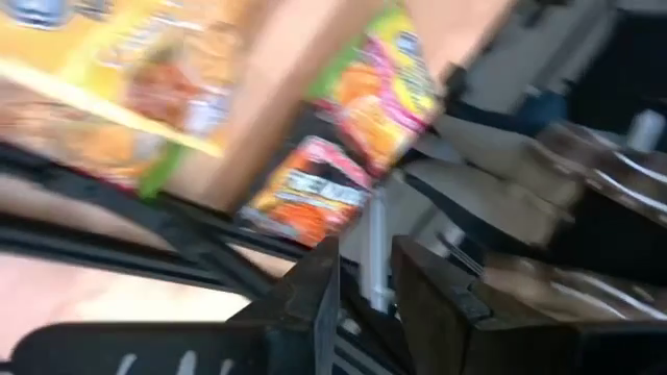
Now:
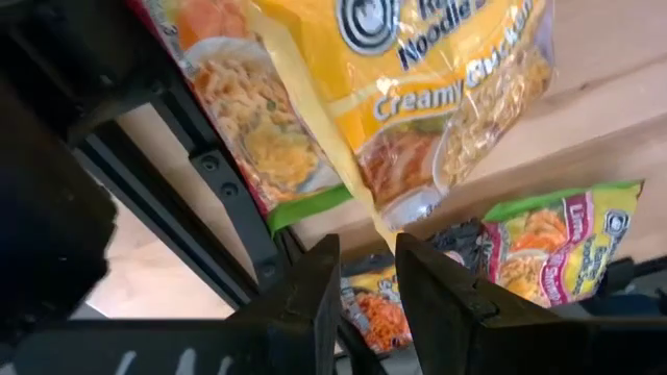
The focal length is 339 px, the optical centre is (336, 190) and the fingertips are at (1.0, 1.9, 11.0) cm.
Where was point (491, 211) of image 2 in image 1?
[311, 89]
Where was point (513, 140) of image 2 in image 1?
[285, 21]
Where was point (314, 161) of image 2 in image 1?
[124, 131]
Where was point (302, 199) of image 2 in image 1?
[150, 164]
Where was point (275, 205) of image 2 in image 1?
[136, 180]
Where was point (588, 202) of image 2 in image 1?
[375, 40]
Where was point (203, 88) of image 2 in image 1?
out of view
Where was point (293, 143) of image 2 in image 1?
[97, 126]
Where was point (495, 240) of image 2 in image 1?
[331, 109]
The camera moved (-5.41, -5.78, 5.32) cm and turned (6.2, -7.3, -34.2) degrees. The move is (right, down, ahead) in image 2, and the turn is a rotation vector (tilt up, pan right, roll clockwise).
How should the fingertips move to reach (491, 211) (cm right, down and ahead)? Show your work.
Same point in image 1: (311, 89)
Lens distortion: small
Corrected for the turn = (311, 89) rotated by (-6.2, 7.3, 34.2) degrees = (401, 141)
Disparity in x = 401 - 491 = -90 px
Pixels from centre = 401 - 336 = 65 px
Depth = (focal length * move right - pixels from centre * move ahead) / disparity = (339 * (-5.41) - 65 * 5.32) / (-90) = (-1833.99 - 345.8) / (-90) = -2179.79 / (-90) = 24.2 cm
Right of the camera = (x - centre x) * depth / focal length = (491 - 336) * 24.2 / 339 = 11.1 cm
Down from the camera = (y - centre y) * depth / focal length = (211 - 190) * 24.2 / 339 = 1.5 cm
Offset = (right, down, depth) - fingertips = (11.1, 1.5, 24.2) - (1.0, 1.9, 11.0) = (10.1, -0.4, 13.2) cm
Between the fingers? no
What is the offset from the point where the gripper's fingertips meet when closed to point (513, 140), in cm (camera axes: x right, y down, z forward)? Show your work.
Same point in image 1: (285, 21)
Lens distortion: small
Corrected for the turn = (285, 21) rotated by (-6.2, 7.3, 34.2) degrees = (416, 75)
Disparity in x = 416 - 513 = -97 px
Pixels from centre = 416 - 336 = 80 px
Depth = (focal length * move right - pixels from centre * move ahead) / disparity = (339 * (-5.41) - 80 * 5.32) / (-97) = (-1833.99 - 425.6) / (-97) = -2259.59 / (-97) = 23.3 cm
Right of the camera = (x - centre x) * depth / focal length = (513 - 336) * 23.3 / 339 = 12.2 cm
Down from the camera = (y - centre y) * depth / focal length = (140 - 190) * 23.3 / 339 = -3.4 cm
Offset = (right, down, depth) - fingertips = (12.2, -3.4, 23.3) - (1.0, 1.9, 11.0) = (11.2, -5.3, 12.3) cm
Between the fingers? no
